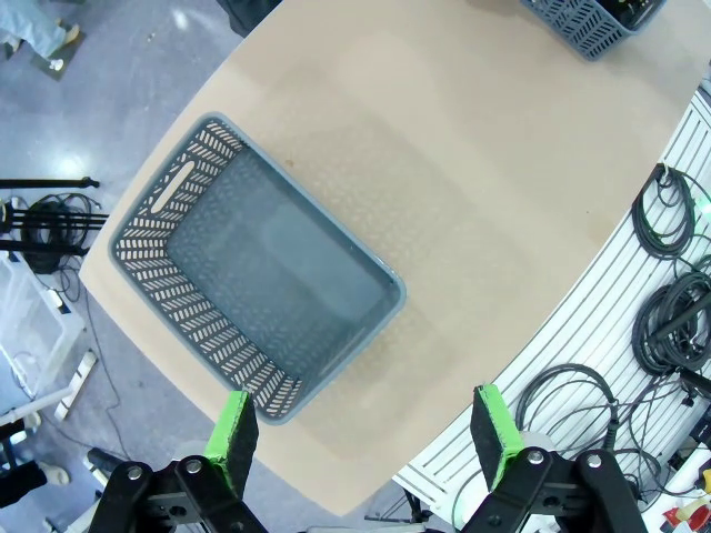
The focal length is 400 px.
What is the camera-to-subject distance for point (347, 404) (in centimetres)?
54.5

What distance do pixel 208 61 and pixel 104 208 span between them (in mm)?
749

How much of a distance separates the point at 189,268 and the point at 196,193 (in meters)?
0.11

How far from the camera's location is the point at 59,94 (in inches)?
57.48

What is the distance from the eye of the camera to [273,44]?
1.694 feet

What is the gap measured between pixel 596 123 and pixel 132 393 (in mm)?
1813

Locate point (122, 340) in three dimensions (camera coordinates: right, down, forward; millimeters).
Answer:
(-978, 305, 1488)

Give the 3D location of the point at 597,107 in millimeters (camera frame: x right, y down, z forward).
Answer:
(359, -238, 483)

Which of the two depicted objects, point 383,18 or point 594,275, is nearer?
point 383,18

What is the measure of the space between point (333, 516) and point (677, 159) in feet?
5.62

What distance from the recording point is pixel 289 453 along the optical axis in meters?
0.56

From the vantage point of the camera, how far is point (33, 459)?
1.65 m

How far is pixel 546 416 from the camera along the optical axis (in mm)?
659

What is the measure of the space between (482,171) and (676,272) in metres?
0.51

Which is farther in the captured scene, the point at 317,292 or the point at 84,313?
the point at 84,313

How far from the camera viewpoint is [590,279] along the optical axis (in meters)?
0.64

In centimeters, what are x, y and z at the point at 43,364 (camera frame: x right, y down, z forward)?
(-153.2, 47.8, 152.1)

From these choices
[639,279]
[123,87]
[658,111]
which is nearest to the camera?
[658,111]

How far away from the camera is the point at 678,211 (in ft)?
2.00

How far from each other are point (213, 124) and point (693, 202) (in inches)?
34.29

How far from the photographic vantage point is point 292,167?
1.732 ft

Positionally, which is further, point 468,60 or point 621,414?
point 621,414

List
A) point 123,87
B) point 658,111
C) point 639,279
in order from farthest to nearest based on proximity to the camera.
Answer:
point 123,87
point 639,279
point 658,111
